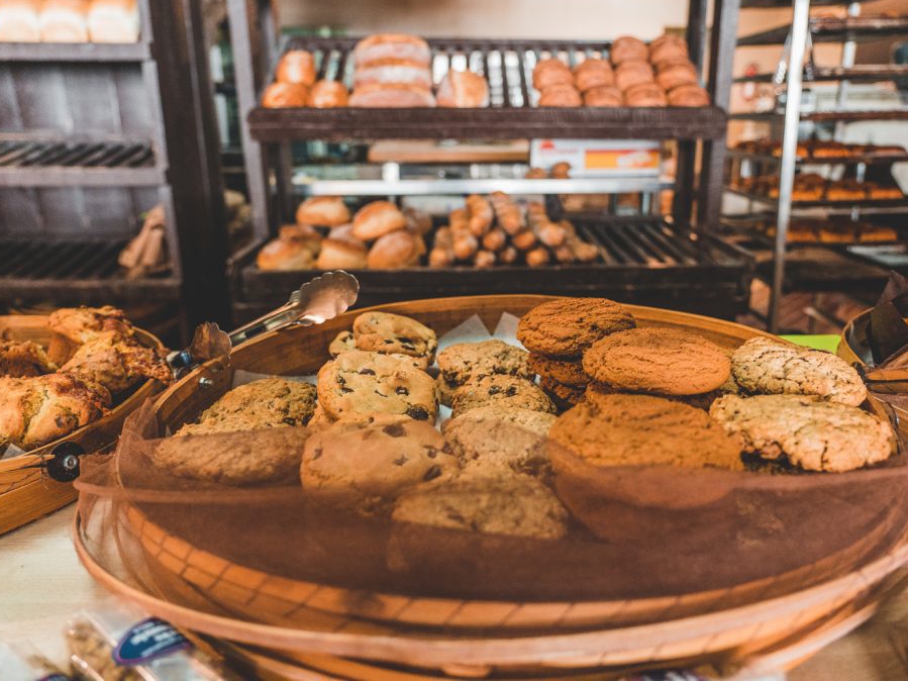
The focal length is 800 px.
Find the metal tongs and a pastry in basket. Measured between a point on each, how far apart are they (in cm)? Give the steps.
Metal tongs: pixel (284, 317), depth ≈ 58.4 cm
Pastry in basket: pixel (645, 432), depth ≈ 38.6 cm
Gap across the image ≈ 23.4 cm
Depth gap = 58.4 − 38.6 = 19.8 cm
Total distance = √(gap across the image² + depth gap²) = √(23.4² + 19.8²) = 30.7 cm
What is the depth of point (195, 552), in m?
0.356
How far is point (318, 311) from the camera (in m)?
0.588
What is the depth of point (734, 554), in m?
0.352
